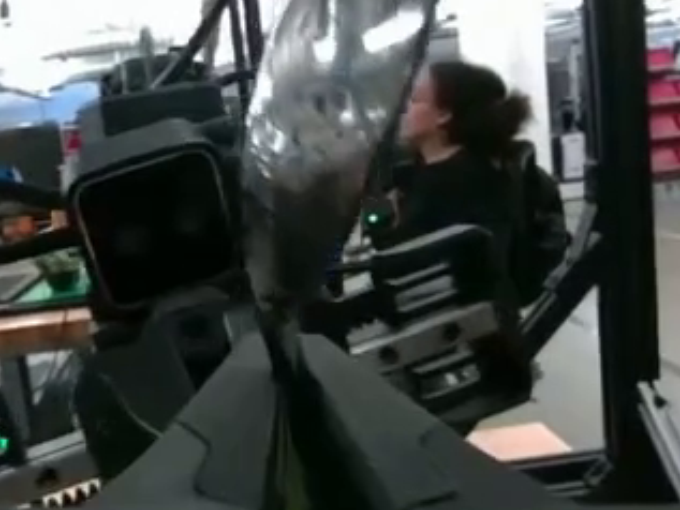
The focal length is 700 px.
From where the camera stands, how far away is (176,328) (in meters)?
0.18

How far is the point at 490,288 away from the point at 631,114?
41.8 centimetres

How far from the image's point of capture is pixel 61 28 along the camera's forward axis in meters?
5.05

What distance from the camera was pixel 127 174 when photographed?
0.19m

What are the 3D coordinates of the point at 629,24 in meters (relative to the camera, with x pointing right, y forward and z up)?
(0.215, 0.562, 0.175)

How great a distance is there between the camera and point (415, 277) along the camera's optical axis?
8.66 inches

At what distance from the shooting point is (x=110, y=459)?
0.17 metres

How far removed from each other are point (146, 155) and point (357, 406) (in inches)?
5.28

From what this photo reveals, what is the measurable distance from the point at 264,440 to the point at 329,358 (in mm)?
27

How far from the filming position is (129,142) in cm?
20.4

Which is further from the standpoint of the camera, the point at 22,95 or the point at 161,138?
the point at 22,95

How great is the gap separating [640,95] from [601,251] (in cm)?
12.4

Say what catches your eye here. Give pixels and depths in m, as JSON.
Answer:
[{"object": "slim dark metal spoon", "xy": [342, 61], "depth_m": 0.080}]

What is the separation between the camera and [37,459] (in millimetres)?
181

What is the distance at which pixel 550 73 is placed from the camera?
486.9 centimetres

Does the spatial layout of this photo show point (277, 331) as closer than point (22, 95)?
Yes

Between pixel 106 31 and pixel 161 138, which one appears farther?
pixel 106 31

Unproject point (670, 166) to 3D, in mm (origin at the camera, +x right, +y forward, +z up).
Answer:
(2567, 5953, 708)
